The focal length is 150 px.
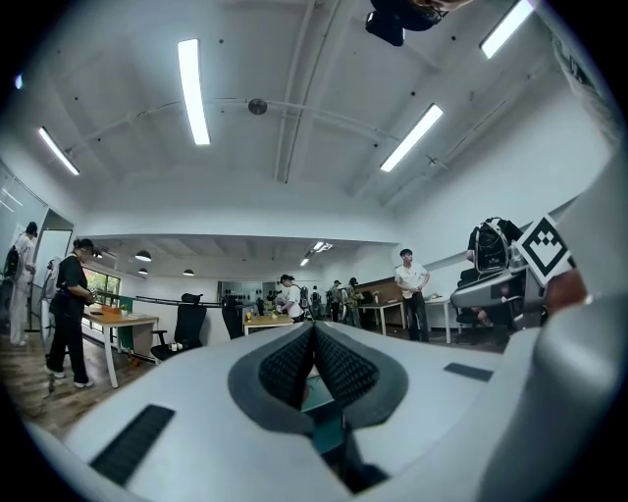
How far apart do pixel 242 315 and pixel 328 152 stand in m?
3.13

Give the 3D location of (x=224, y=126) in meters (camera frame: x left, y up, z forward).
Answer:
(1.441, 1.991, 1.756)

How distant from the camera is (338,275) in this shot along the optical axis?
600.2 cm

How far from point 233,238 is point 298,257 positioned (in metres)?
3.68

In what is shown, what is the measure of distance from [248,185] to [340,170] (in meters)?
1.90

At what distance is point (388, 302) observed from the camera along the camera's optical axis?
3664mm

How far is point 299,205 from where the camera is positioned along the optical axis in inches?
111.75

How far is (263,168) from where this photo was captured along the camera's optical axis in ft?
8.84

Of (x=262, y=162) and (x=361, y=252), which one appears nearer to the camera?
(x=262, y=162)

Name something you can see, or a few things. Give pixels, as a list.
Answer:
- box [320,396]

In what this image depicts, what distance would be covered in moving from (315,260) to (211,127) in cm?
530.2

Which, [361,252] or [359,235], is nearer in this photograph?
[359,235]

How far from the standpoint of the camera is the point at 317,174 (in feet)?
9.64

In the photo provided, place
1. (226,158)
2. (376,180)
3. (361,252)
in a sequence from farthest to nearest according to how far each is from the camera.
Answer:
1. (361,252)
2. (376,180)
3. (226,158)

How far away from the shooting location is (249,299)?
4.96 m

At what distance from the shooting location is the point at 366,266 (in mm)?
5026

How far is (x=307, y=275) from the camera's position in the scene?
5.84 metres

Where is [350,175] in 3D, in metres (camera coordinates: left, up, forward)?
(-0.809, 1.635, 3.007)
